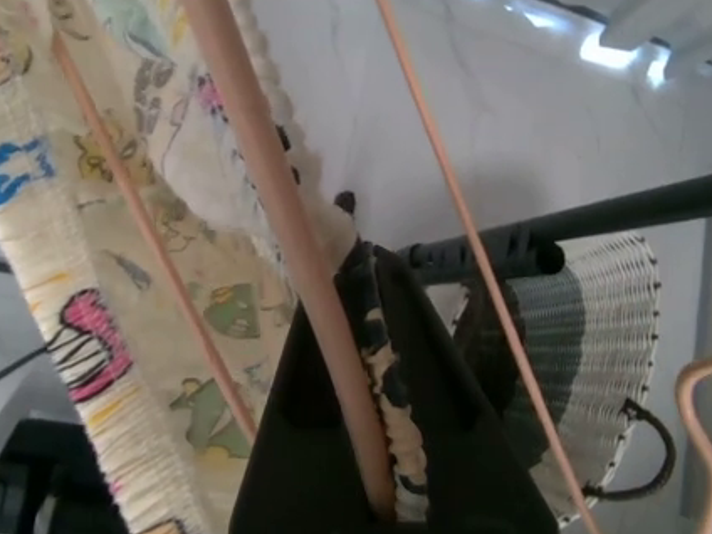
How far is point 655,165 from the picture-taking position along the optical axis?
1.339 meters

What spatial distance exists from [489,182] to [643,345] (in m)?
0.530

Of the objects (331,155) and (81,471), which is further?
(331,155)

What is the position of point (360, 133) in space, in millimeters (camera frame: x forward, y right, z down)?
(1139, 6, -276)

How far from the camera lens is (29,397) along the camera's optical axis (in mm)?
740

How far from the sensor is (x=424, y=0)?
119.0cm

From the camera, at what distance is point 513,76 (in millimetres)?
1243

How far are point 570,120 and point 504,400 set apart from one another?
664mm

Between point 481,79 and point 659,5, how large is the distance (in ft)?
1.236

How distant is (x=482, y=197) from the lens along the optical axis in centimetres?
120.1

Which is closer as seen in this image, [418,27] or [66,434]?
[66,434]

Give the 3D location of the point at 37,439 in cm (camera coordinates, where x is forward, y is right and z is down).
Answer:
(75.7, -46.9, 25.4)

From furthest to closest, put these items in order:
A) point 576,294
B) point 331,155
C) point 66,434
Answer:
1. point 331,155
2. point 576,294
3. point 66,434

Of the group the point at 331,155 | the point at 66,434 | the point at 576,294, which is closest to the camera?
the point at 66,434

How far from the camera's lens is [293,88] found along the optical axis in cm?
110.7

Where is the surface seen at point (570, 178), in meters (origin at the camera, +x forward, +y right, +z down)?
(1.272, 0.479, -0.198)

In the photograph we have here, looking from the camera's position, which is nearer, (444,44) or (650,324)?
(650,324)

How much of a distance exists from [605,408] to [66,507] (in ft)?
2.615

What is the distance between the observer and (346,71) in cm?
113.8

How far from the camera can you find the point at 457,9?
121.0 cm

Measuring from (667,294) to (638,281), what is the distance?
2.054 feet

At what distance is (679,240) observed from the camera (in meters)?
1.351

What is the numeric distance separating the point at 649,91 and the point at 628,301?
74.6cm
